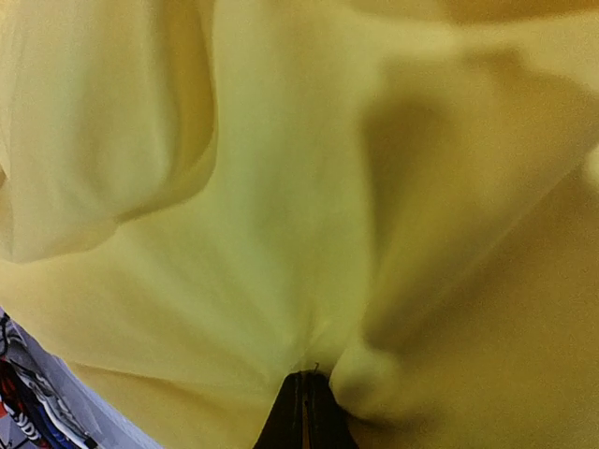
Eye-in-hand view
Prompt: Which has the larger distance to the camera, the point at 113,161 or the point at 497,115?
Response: the point at 113,161

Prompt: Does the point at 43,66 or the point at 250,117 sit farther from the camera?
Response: the point at 43,66

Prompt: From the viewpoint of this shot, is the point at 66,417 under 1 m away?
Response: yes

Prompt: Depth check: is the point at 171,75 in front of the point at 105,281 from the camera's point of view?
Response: yes

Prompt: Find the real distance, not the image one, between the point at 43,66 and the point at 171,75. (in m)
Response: about 0.092 m

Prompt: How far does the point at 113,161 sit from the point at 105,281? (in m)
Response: about 0.063 m

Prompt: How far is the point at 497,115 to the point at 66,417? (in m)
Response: about 0.824 m

